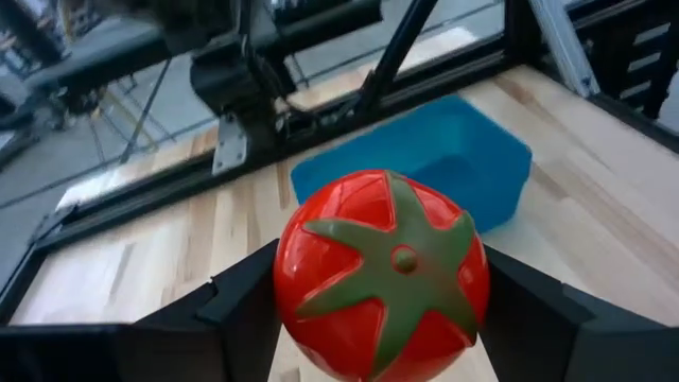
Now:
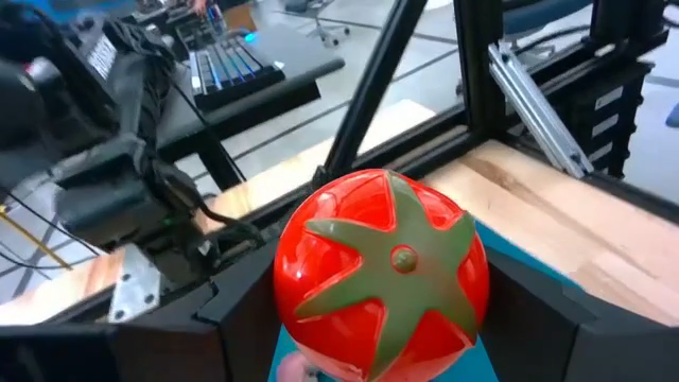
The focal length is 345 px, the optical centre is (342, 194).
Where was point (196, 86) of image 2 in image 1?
[276, 2]
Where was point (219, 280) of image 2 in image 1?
on the gripper
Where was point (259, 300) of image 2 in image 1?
on the gripper
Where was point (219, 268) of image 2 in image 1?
[291, 147]
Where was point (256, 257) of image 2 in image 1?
on the gripper
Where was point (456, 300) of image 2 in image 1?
on the gripper
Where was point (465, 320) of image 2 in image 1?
on the gripper
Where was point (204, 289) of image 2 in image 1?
on the gripper
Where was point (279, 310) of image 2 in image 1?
on the gripper
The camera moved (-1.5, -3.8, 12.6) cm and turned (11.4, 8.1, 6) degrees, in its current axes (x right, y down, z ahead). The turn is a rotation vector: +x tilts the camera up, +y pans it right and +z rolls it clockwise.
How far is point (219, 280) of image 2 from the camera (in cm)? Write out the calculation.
In image 1: it moves with the camera, so can't triangulate
Depth by eye ≈ 7.5 cm
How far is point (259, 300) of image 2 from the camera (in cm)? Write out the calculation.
In image 1: it moves with the camera, so can't triangulate
Depth by eye ≈ 7.9 cm
